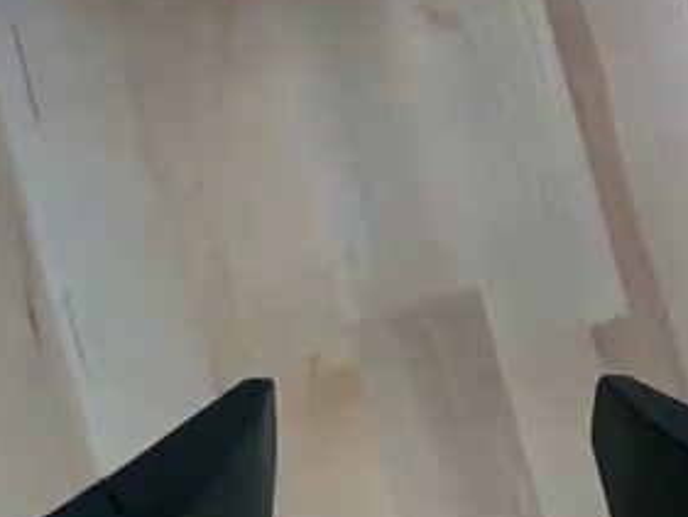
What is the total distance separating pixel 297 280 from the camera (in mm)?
257

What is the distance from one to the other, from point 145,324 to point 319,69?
9.9cm

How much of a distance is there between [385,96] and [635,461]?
7.16 inches

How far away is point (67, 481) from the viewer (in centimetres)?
26.2

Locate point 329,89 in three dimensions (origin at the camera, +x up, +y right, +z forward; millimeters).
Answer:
(54, -4, 257)

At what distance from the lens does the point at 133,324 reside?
0.26 metres

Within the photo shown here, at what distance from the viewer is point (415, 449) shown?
0.25 meters

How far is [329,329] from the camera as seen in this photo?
0.838 feet

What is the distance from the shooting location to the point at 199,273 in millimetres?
259

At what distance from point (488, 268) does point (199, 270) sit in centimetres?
9.3

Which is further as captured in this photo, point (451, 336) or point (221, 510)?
point (451, 336)

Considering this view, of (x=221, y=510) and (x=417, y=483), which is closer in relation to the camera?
(x=221, y=510)

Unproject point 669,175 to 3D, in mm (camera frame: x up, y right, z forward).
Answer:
(26, 103, 247)

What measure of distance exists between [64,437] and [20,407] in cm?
1.8

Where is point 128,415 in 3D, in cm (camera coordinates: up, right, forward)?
(-5.1, -7.0, 26.0)

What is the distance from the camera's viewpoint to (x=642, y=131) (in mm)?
248

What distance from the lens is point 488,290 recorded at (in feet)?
0.82

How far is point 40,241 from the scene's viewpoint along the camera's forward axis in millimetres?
264

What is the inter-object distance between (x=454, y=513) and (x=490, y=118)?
12.6 centimetres

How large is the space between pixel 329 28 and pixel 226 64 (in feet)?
0.12
